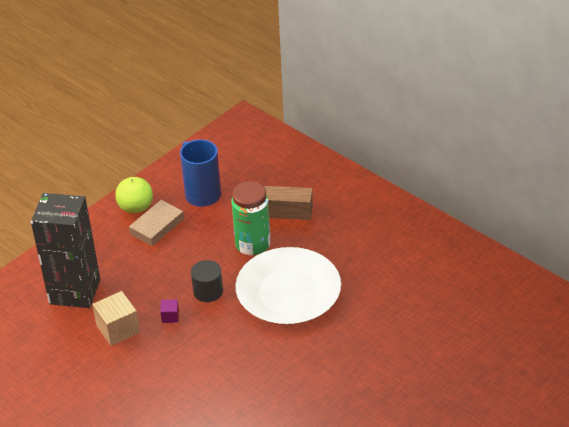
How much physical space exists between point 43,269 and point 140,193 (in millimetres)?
267

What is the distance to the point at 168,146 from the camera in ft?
13.220

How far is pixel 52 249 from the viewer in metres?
2.293

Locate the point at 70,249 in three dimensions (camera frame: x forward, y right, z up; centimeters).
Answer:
(228.6, -35.4, -6.0)

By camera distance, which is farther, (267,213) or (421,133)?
(421,133)

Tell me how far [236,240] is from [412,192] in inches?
18.88

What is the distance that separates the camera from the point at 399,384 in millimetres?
2235

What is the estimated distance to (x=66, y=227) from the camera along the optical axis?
88.62 inches

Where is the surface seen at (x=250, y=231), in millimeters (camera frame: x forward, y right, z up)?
(2414, -60, -32)

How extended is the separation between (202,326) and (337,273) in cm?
25.2

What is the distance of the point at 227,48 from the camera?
14.323ft

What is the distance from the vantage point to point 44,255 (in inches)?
90.80

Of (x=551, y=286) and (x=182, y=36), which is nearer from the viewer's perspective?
(x=551, y=286)

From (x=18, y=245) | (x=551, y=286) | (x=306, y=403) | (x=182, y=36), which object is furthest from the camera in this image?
(x=182, y=36)

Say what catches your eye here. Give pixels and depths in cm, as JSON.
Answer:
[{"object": "cube", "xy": [169, 310], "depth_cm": 233.2}, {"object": "box", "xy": [66, 250], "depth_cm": 228.9}]

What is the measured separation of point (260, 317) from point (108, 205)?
1.387 feet

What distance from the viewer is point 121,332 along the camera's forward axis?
2.310m

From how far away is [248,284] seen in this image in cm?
239.3
